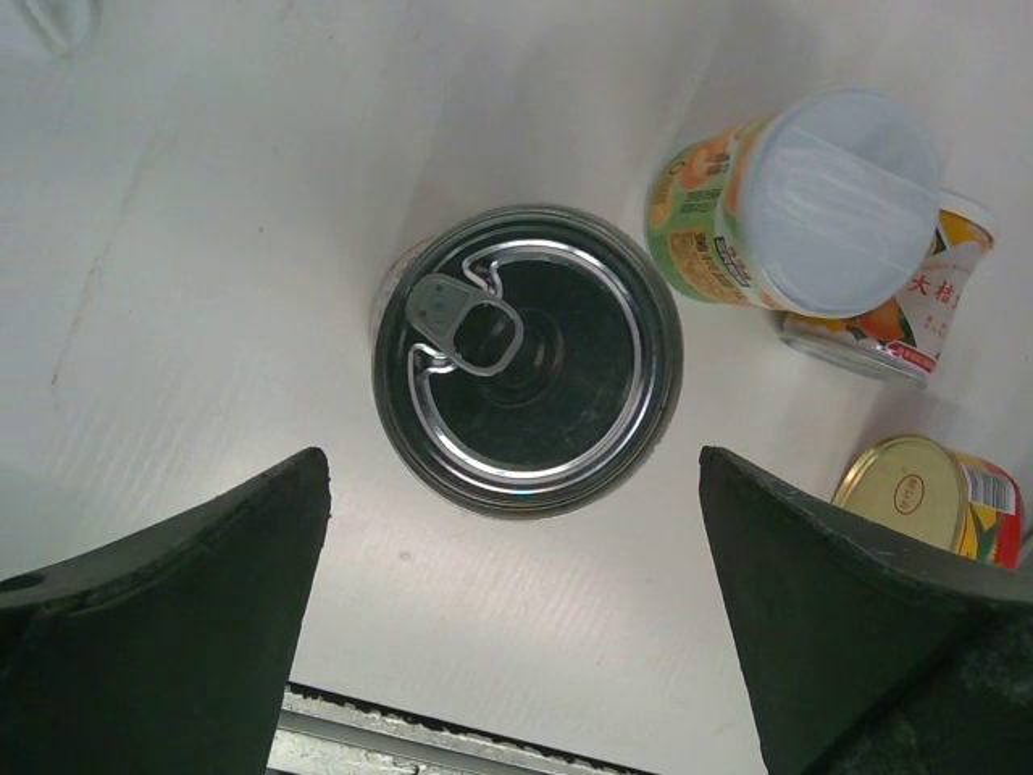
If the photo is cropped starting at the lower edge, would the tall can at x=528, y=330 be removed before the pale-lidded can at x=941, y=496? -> no
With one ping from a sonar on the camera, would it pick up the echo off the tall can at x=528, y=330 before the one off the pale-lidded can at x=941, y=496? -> yes
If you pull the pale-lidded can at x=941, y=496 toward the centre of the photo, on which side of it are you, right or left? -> left
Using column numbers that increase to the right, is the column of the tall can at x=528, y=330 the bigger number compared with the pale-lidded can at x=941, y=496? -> no
